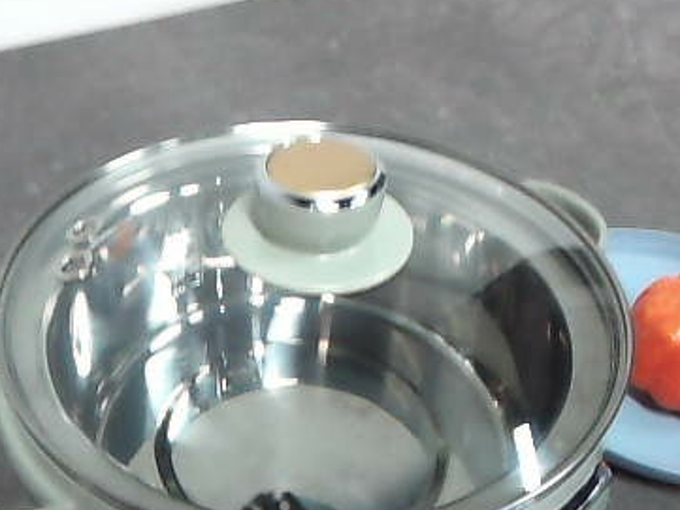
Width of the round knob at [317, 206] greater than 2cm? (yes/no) yes
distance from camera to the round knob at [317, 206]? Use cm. 28.3cm
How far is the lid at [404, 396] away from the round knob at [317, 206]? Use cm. 16.3cm
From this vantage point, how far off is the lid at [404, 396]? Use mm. 421mm
